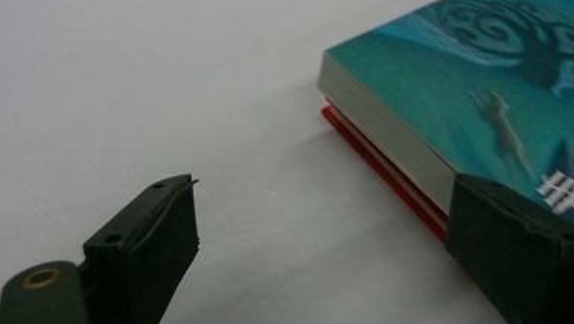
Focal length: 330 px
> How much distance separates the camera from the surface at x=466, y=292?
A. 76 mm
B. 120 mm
B.
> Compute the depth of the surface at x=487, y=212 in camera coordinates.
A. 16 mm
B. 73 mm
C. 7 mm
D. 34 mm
B.
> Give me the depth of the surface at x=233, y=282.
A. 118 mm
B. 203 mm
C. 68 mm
A.
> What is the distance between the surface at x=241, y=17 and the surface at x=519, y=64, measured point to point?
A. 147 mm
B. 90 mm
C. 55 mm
A.
